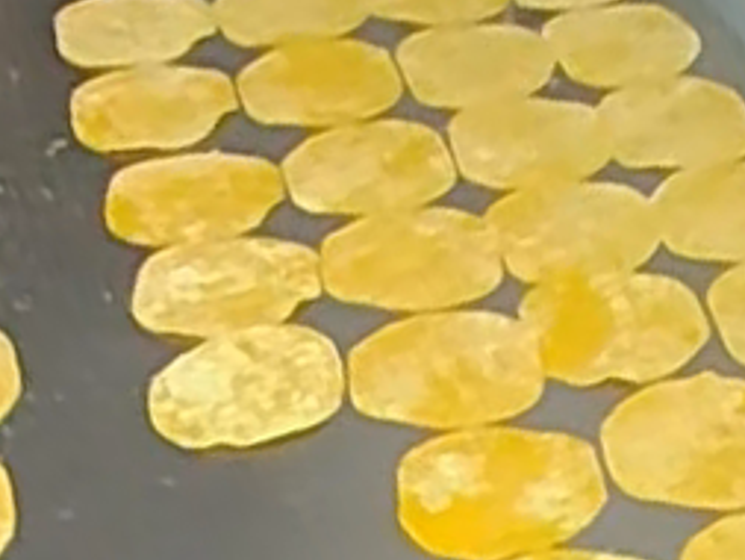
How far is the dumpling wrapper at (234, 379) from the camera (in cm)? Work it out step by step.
Edges: (146, 412), (344, 366)
Physical size: about 8.7 cm
Size in pixels = sqrt((344 - 146)^2 + (412 - 366)^2) = 203 px
Focal length: about 1720 px
Depth = focal length * physical size / size in pixels = 1720 * 8.7 / 203 = 73.7 cm
